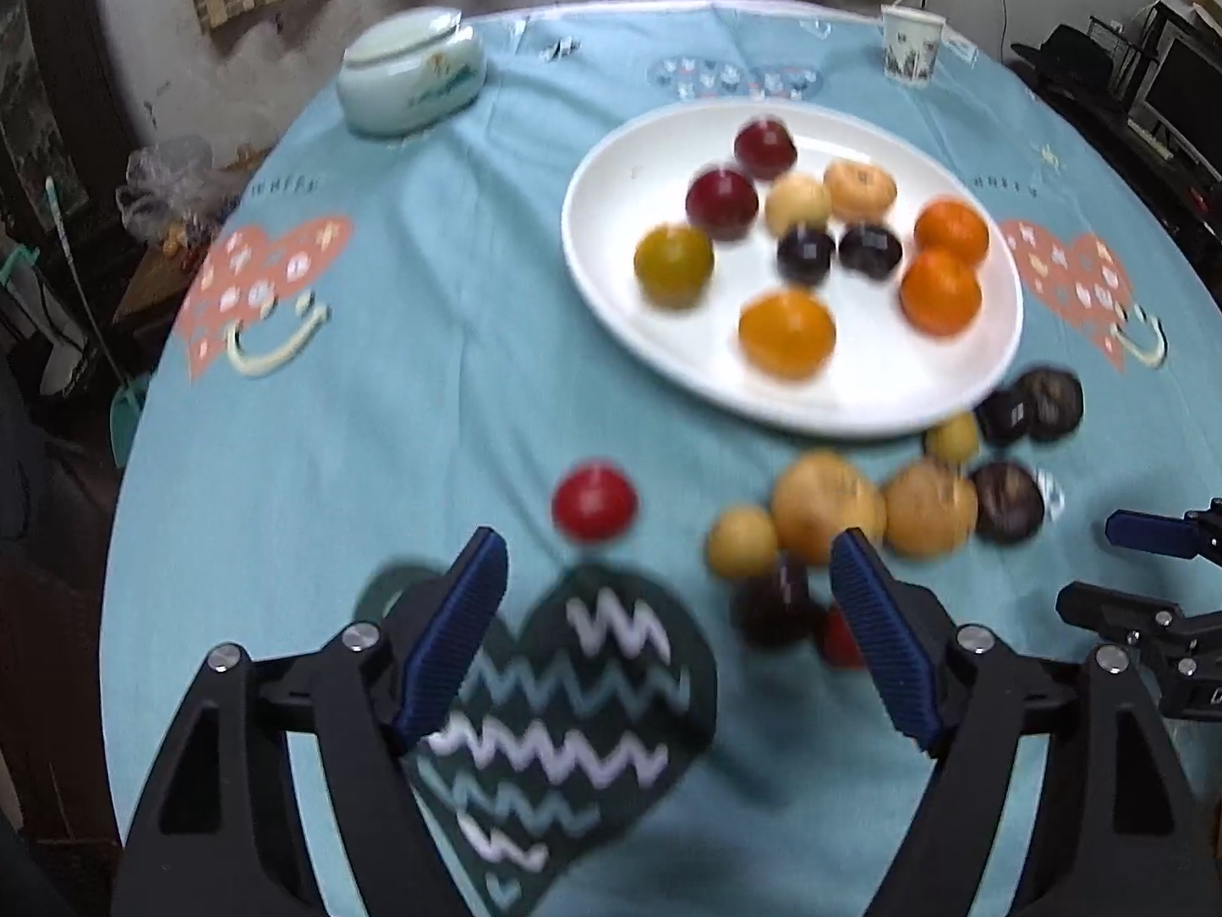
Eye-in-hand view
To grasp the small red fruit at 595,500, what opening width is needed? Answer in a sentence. The small red fruit at 595,500 is roughly 3.0 cm across.
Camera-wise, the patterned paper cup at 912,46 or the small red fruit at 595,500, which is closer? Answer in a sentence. In the depth comparison of the patterned paper cup at 912,46 and the small red fruit at 595,500, the closer one is the small red fruit.
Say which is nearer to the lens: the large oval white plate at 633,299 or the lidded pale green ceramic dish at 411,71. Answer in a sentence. In the depth comparison of the large oval white plate at 633,299 and the lidded pale green ceramic dish at 411,71, the closer one is the large oval white plate.
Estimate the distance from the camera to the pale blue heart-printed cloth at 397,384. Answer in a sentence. The image puts the pale blue heart-printed cloth at 397,384 at a depth of 22.4 cm.
